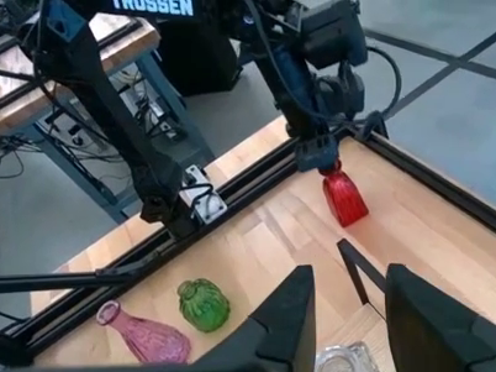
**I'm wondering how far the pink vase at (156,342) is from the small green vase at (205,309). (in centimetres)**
Approximately 8.0 cm

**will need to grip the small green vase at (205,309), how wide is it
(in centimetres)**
Approximately 8.7 cm

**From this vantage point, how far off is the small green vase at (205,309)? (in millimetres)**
Approximately 589 mm

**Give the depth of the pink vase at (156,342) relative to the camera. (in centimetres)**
Approximately 55.9 cm

